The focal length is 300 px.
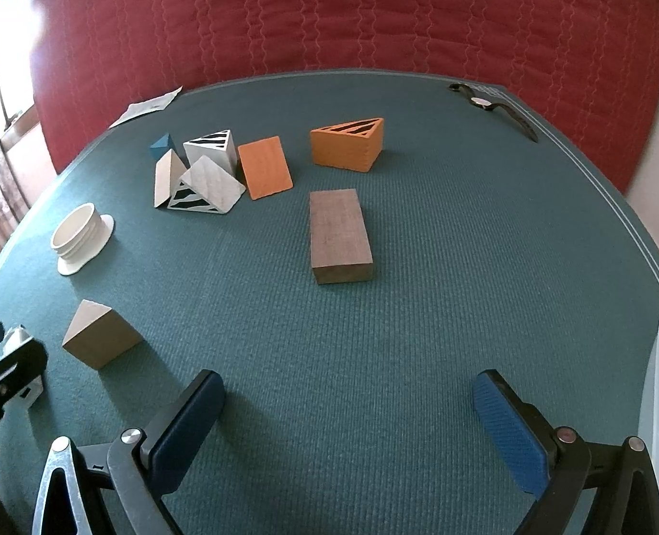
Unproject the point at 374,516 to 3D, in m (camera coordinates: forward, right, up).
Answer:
(0.075, 0.014, -0.086)

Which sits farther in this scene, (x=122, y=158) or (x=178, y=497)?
(x=122, y=158)

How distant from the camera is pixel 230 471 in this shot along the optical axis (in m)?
0.09

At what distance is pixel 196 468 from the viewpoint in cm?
8.7

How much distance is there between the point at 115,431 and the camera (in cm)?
9.4

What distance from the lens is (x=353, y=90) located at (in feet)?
1.15

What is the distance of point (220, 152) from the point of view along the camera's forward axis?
187 mm

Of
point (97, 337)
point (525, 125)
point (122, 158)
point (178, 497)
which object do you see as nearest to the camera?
point (178, 497)

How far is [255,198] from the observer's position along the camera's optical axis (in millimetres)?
190

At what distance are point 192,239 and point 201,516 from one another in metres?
0.15

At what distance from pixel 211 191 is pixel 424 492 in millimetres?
198

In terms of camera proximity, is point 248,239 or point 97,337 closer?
point 97,337

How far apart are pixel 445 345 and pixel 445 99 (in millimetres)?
355

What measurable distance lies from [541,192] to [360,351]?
7.98 inches

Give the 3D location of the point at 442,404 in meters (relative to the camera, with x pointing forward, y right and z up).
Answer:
(0.100, 0.044, -0.053)

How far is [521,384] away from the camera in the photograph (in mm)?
101

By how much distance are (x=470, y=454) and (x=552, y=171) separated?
0.874ft

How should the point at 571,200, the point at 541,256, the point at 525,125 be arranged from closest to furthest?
the point at 541,256, the point at 571,200, the point at 525,125

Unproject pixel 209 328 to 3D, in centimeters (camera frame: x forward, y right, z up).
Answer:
(12.9, -5.6, -2.8)

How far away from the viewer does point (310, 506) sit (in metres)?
0.08

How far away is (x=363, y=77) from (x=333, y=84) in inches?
2.32

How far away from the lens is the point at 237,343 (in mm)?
123

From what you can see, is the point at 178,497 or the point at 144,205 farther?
the point at 144,205
